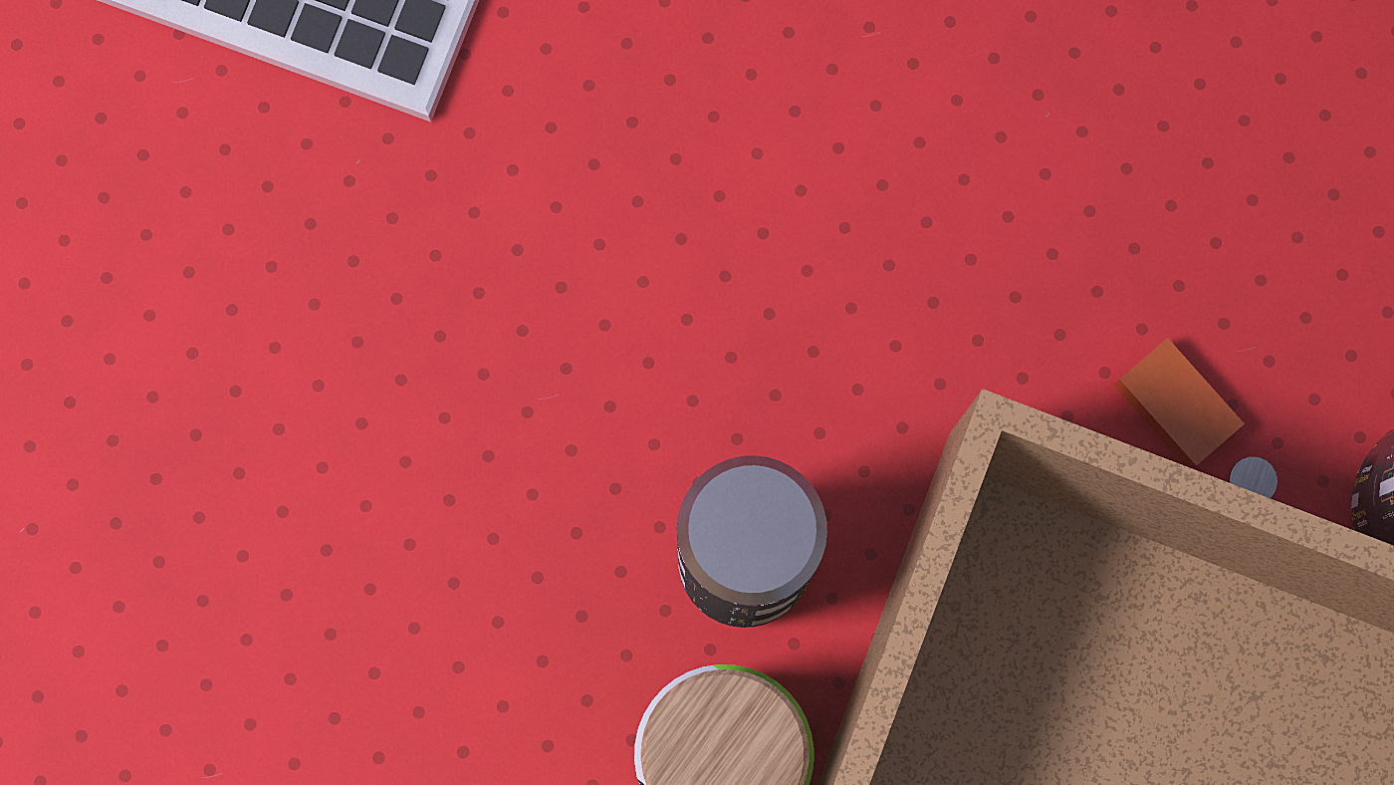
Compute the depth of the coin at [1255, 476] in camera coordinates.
1057 mm

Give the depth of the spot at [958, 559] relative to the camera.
1051 mm

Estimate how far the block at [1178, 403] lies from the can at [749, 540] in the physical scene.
221 mm

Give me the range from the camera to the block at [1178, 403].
1048 mm

